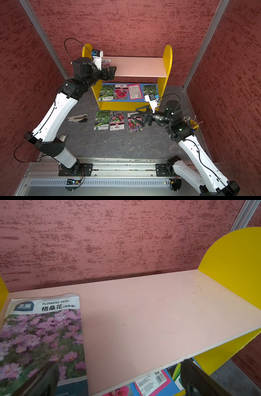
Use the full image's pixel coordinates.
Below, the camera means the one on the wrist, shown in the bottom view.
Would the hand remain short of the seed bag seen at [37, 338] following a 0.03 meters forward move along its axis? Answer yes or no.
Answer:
yes
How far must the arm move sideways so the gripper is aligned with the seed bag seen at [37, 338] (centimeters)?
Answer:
left 10.7 centimeters
